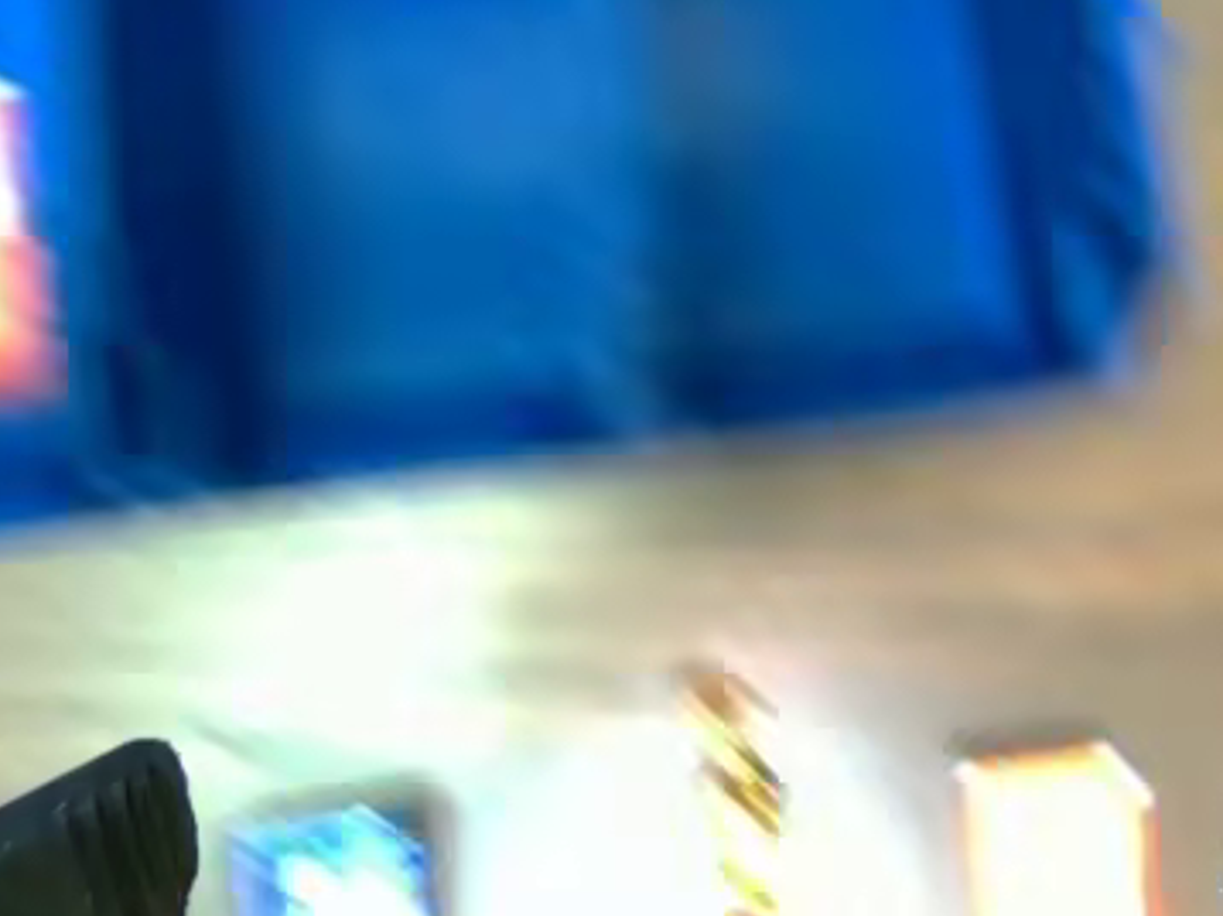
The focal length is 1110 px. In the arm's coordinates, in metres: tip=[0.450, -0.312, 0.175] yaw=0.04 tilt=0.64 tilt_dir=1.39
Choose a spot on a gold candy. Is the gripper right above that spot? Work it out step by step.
Gold candy: at (732, 794)
Spot straight below the gripper: (631, 674)
Error right in the image ≈ 0.025 m
Error up in the image ≈ -0.027 m
Image right, in the arm's axes = (cos(yaw), sin(yaw)) = (cos(0.04), sin(0.04)) = (0.999, 0.040)
Image up, in the arm's axes = (-sin(yaw), cos(yaw)) = (-0.040, 0.999)
Move = error right · image right + error up · image up = 0.025 · (0.999, 0.040) + (-0.027) · (-0.040, 0.999) = (0.026, -0.026) m
New position = tip + move = (0.450, -0.312) + (0.026, -0.026) = (0.476, -0.338) m
Length of the move = √(0.026² + (-0.026)²) = 0.037 m
Lined up (within 0.02 m)? 0.037 ≥ 0.02, so no
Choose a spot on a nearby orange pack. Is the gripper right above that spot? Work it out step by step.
Nearby orange pack: at (1050, 876)
Spot straight below the gripper: (631, 674)
Error right in the image ≈ 0.103 m
Error up in the image ≈ -0.046 m
Image right, in the arm's axes = (cos(yaw), sin(yaw)) = (cos(0.04), sin(0.04)) = (0.999, 0.040)
Image up, in the arm's axes = (-sin(yaw), cos(yaw)) = (-0.040, 0.999)
Move = error right · image right + error up · image up = 0.103 · (0.999, 0.040) + (-0.046) · (-0.040, 0.999) = (0.105, -0.042) m
New position = tip + move = (0.450, -0.312) + (0.105, -0.042) = (0.555, -0.354) m
Length of the move = √(0.105² + (-0.042)²) = 0.113 m
Lined up (within 0.02 m)? 0.113 ≥ 0.02, so no
